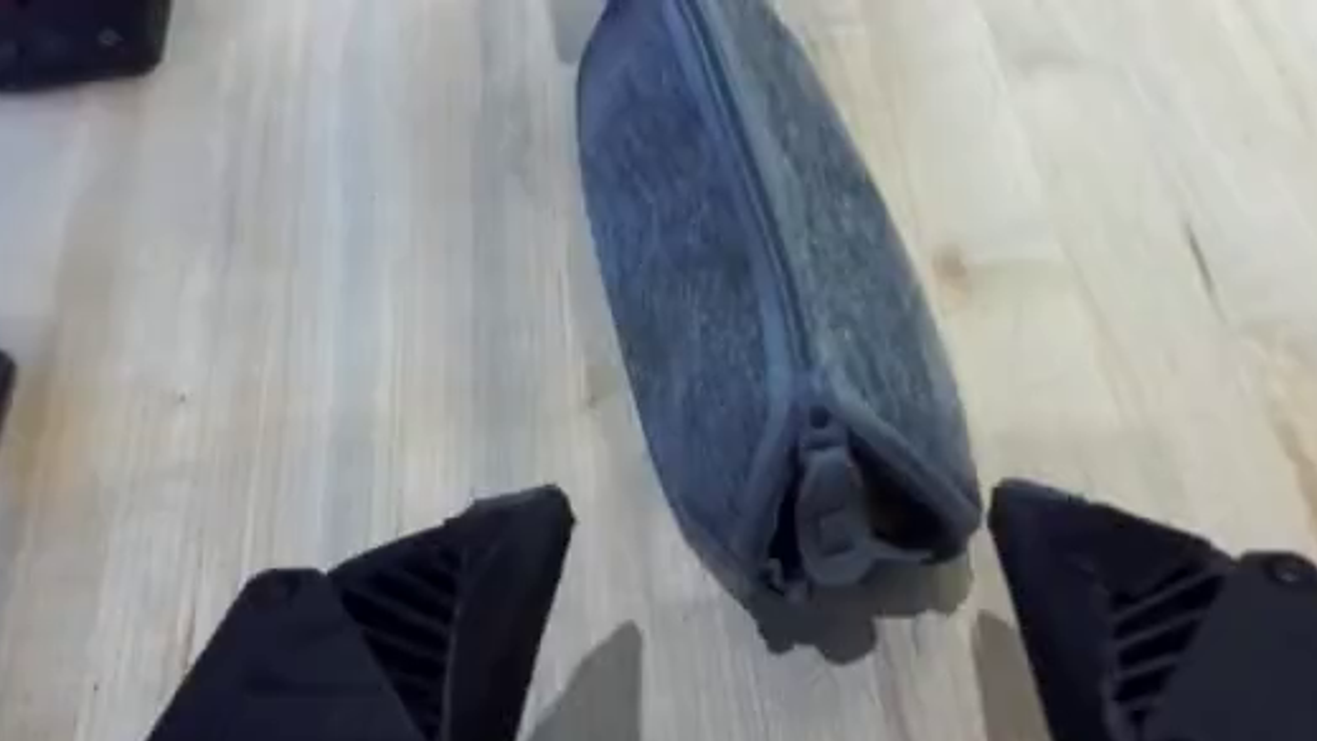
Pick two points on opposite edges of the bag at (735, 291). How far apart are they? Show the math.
Actual size: about 8.5 cm
Edge pixels: (617, 324), (900, 246)
Apparent size = sqrt((900 - 617)^2 + (324 - 246)^2) = 294 px
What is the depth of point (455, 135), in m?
0.356
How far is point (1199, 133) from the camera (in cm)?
34.1
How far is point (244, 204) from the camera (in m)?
0.346
